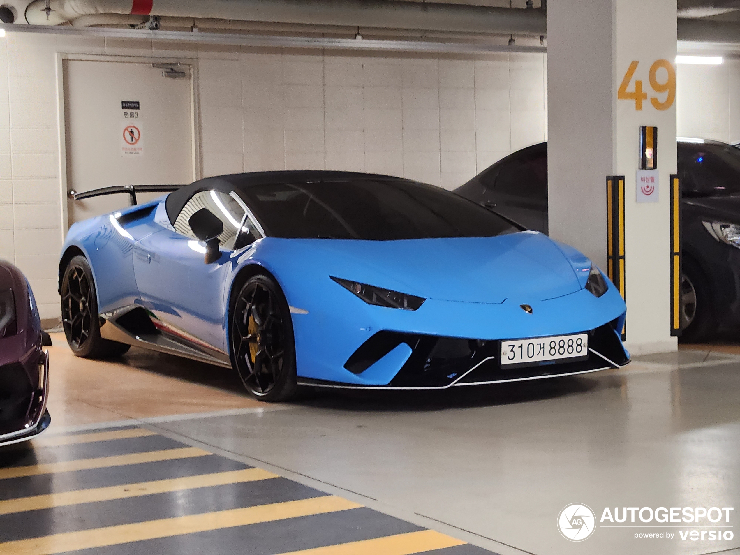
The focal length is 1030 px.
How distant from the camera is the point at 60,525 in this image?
2906mm

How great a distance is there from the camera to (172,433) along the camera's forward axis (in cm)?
416

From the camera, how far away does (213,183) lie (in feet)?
17.9

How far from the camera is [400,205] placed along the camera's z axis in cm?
534

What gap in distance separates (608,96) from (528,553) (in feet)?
13.4

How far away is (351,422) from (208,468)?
0.90m

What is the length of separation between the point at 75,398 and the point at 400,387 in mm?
1735

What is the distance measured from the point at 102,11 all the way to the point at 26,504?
6.08m

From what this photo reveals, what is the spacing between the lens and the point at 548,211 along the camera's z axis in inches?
265

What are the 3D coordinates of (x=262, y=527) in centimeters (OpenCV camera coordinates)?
(-30, 69, 283)

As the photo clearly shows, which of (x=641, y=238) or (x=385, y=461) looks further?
(x=641, y=238)

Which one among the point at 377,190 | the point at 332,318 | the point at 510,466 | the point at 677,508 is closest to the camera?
the point at 677,508

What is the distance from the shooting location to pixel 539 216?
734 centimetres

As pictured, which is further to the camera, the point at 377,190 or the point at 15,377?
the point at 377,190

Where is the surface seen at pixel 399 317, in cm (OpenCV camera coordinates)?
(12, 16, 423)

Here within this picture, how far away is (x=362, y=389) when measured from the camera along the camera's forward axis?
14.8 feet

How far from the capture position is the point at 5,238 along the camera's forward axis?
9.00m

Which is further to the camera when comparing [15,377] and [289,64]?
[289,64]

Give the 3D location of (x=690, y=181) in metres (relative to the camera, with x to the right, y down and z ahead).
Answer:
(2.21, -0.66, 7.08)

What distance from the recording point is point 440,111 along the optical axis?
10797 millimetres

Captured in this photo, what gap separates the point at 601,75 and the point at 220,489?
12.9ft

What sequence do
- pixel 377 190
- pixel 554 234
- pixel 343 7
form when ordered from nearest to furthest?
pixel 377 190, pixel 554 234, pixel 343 7

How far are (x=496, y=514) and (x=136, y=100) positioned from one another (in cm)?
744
